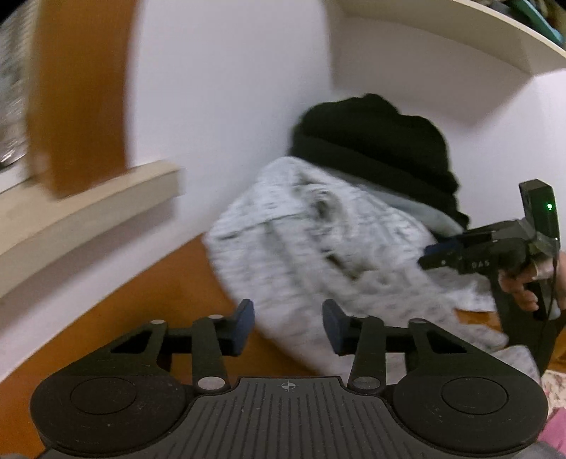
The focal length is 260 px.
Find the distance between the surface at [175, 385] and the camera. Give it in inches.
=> 2.3
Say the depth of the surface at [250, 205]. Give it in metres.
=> 0.311
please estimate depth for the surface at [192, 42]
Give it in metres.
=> 0.179
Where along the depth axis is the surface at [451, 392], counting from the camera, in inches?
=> 2.0
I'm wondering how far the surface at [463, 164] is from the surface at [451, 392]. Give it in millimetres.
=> 691
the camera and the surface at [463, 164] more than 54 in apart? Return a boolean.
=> false
